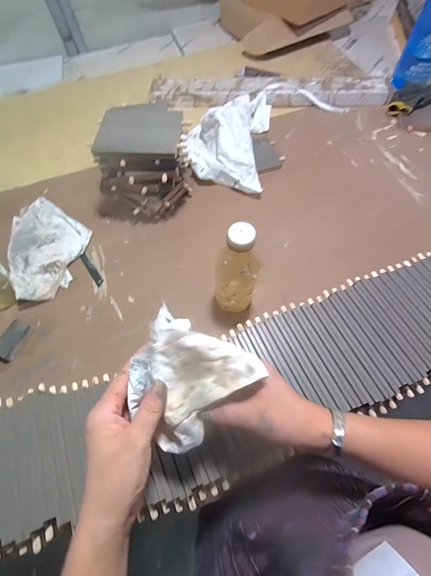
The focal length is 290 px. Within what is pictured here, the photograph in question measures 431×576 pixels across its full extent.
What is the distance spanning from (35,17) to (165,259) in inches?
41.47

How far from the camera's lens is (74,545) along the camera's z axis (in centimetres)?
22.7

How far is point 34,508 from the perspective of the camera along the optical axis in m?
0.342

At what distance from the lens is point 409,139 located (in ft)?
2.561

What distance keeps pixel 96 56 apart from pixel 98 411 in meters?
1.224

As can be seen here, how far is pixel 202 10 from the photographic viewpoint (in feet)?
3.549

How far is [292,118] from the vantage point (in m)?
0.818

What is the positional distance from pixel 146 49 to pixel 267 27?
0.422 metres

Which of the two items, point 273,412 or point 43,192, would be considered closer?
point 273,412

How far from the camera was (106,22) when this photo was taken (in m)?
1.072

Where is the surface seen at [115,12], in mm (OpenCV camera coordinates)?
(-359, -989, 1058)

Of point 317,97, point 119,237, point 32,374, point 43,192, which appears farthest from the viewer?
point 317,97

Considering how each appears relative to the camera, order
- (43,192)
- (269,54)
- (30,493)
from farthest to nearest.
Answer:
(269,54) > (43,192) > (30,493)

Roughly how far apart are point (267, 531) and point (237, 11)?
143.4 cm

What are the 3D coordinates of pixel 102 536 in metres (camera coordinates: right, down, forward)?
(-0.088, 0.192, 0.228)

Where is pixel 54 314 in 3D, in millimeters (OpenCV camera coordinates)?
(-316, 53, 578)

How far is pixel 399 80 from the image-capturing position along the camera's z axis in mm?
905

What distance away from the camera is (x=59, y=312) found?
58.0 centimetres

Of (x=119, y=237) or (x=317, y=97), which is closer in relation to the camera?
(x=119, y=237)

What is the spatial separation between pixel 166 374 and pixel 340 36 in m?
1.346

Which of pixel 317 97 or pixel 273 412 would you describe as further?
pixel 317 97

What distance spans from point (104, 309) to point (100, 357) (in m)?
0.098

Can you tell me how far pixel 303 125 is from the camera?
801 millimetres
